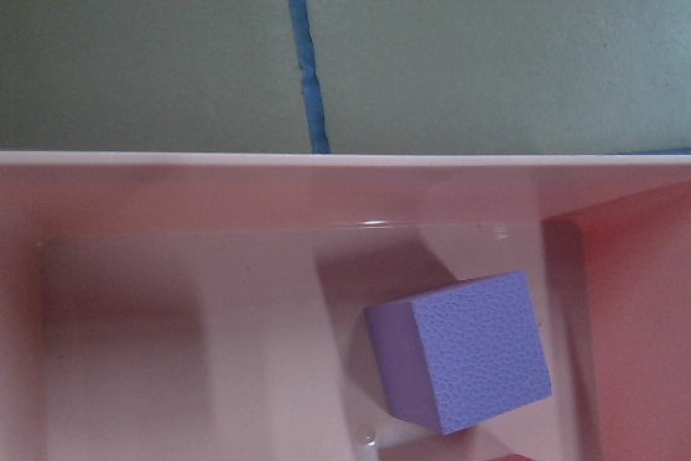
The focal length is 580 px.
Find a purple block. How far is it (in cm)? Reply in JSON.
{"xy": [458, 347], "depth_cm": 25.8}
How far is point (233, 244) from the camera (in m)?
0.290
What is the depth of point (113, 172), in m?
0.186
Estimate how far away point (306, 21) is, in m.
0.311
